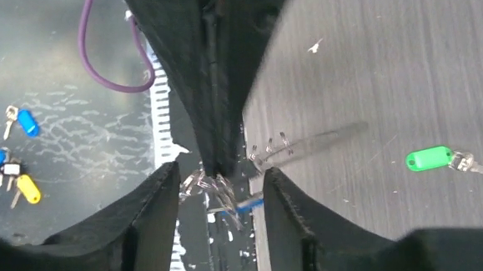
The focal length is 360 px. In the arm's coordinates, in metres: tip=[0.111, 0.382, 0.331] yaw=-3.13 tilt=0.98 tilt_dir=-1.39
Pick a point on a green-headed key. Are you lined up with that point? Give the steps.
Green-headed key: pixel (430, 158)
Where the gripper would land, going straight down: (220, 172)
Error right in the image ≈ 0.165 m
Error up in the image ≈ 0.006 m
Image right, in the arm's axes = (cos(yaw), sin(yaw)) = (cos(-3.13), sin(-3.13)) = (-1.000, -0.012)
Image up, in the arm's axes = (-sin(yaw), cos(yaw)) = (0.012, -1.000)
Move = error right × image right + error up × image up = 0.165 × (-1.000, -0.012) + 0.006 × (0.012, -1.000) = (-0.165, -0.008) m
Target = tip + move = (0.111, 0.382) + (-0.165, -0.008) = (-0.054, 0.374) m
Distance to move = √((-0.165)² + (-0.008)²) = 0.165 m
Lined up (within 0.02 m)? 0.165 ≥ 0.02, so no
